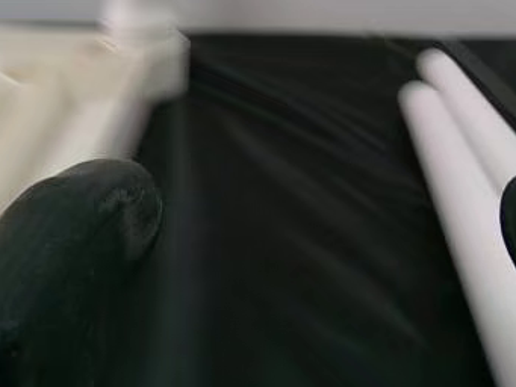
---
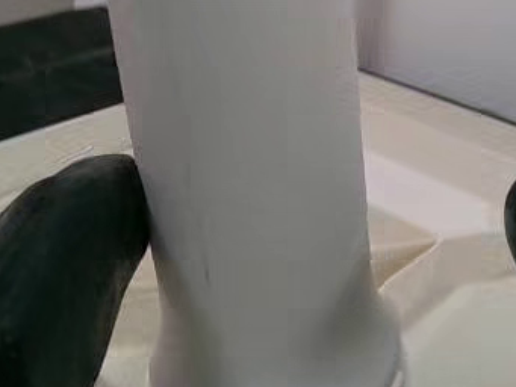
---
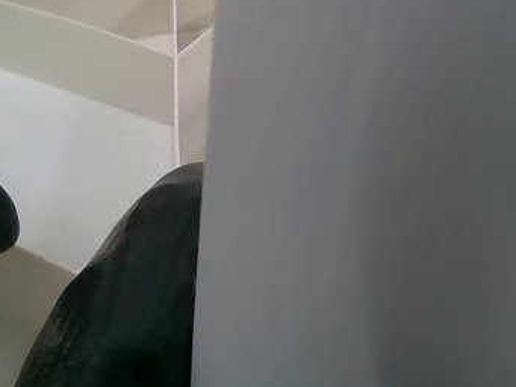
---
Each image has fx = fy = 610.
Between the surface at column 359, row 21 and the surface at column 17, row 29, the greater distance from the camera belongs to the surface at column 17, row 29.
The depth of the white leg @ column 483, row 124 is 5.4cm.
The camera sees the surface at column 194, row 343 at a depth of 6.3cm.
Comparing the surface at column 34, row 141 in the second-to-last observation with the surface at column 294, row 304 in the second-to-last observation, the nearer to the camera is the surface at column 294, row 304 in the second-to-last observation.
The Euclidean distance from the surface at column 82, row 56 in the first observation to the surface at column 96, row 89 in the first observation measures 3.3cm.
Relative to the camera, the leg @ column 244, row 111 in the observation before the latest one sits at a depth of 7.8cm.
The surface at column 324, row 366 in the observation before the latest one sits 8.9cm from the camera.
